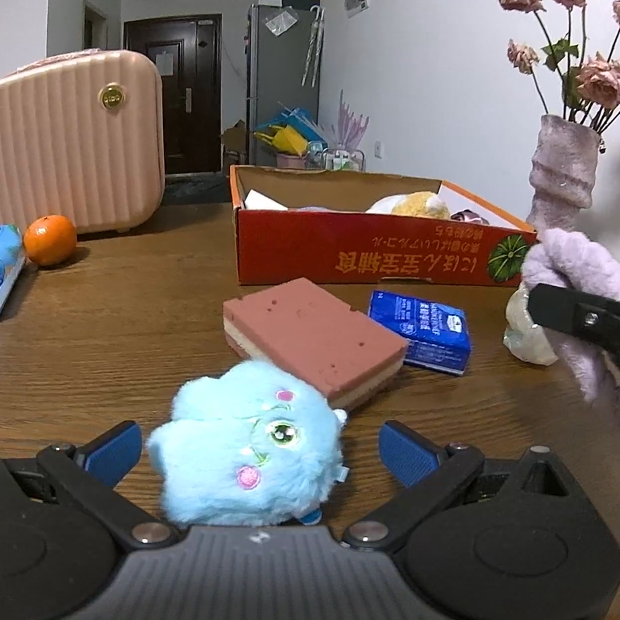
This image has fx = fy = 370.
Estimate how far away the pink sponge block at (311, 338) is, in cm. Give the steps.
True size: about 10.7 cm
Endpoints: (240, 299), (388, 381)
Size in pixels = sqrt((388 - 240)^2 + (381 - 299)^2) = 169 px
Distance = focal length * true size / size in pixels = 370 * 10.7 / 169 = 23.4 cm
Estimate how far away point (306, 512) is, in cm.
13.5
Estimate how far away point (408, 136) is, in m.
1.395
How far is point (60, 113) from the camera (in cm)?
32.9
